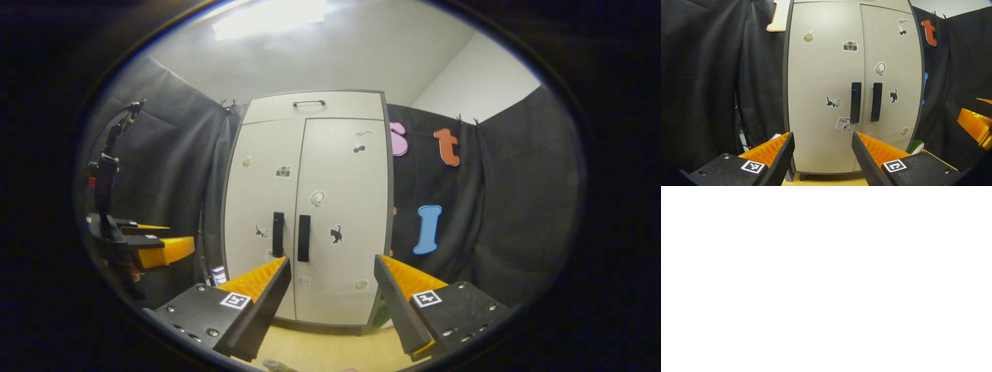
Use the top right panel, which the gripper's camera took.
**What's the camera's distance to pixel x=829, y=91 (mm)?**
Depth: 388 mm.

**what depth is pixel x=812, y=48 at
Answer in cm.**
Maybe 37.1 cm.

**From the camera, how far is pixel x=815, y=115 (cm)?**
The depth is 40.1 cm.

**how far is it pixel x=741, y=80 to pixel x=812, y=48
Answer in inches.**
23.1 in or so.

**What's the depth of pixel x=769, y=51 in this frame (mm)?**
Approximately 707 mm.

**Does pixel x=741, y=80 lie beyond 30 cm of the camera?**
Yes.

